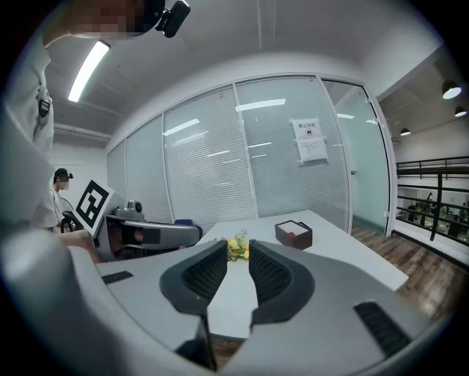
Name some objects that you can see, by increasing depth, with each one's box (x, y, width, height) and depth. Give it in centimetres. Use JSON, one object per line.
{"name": "brown box", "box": [275, 220, 38, 30], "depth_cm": 47.6}
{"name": "yellow flower bouquet", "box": [221, 230, 28, 31], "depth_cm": 53.0}
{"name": "white paper sign", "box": [292, 118, 36, 46], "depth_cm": 98.7}

